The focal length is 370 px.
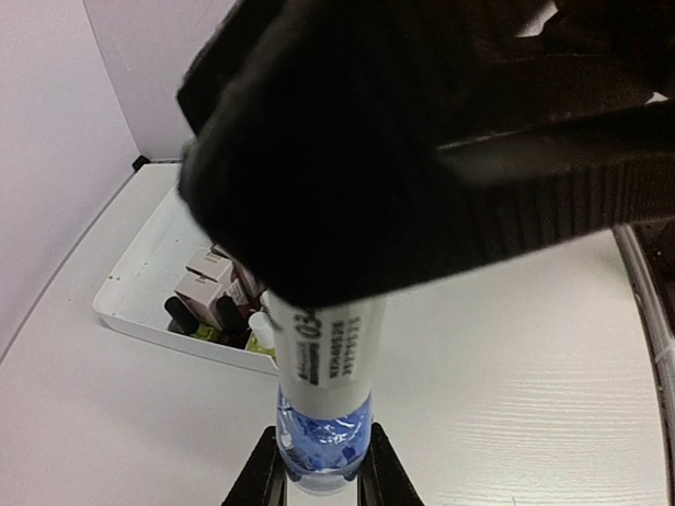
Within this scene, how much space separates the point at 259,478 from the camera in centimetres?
6.6

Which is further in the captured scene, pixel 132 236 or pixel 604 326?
pixel 132 236

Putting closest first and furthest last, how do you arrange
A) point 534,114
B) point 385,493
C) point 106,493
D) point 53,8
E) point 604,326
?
1. point 534,114
2. point 385,493
3. point 106,493
4. point 604,326
5. point 53,8

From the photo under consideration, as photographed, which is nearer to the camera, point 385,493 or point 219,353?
point 385,493

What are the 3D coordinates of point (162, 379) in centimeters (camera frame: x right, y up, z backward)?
(-16.0, -11.7, -30.4)

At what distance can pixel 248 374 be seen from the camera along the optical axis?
0.305 m

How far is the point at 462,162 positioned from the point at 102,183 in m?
0.635

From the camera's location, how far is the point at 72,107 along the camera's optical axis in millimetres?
427

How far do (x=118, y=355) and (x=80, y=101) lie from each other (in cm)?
39.1

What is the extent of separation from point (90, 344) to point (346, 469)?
1.245ft

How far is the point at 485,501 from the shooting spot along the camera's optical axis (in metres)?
0.216

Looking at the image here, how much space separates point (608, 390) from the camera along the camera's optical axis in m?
0.255

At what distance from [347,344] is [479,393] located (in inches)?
10.82

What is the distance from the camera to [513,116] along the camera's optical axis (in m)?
0.027

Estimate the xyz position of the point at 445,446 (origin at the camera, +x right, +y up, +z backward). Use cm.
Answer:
(8.3, -14.6, -24.9)

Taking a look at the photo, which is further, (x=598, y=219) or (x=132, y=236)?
(x=132, y=236)

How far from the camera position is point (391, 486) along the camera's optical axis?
6.5 centimetres

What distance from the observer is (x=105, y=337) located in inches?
13.30

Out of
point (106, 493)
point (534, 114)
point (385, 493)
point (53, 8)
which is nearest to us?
point (534, 114)

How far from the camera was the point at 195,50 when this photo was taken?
441 millimetres

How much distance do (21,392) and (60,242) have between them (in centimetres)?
23.7

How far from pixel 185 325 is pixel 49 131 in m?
0.372

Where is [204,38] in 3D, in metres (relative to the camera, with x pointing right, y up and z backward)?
(-0.178, 0.291, -0.427)
